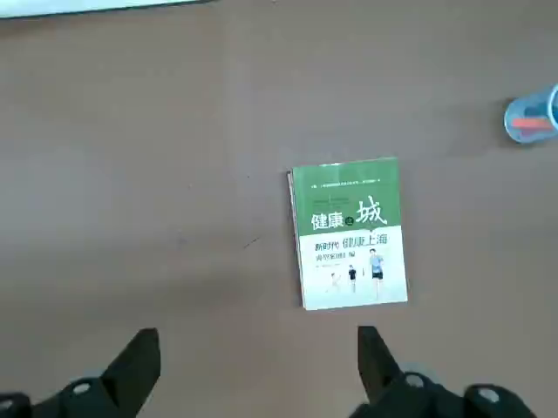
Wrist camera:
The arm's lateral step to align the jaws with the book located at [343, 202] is 0.111 m right.
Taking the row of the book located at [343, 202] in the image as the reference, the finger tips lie below it.
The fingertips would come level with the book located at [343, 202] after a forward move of 0.404 m.
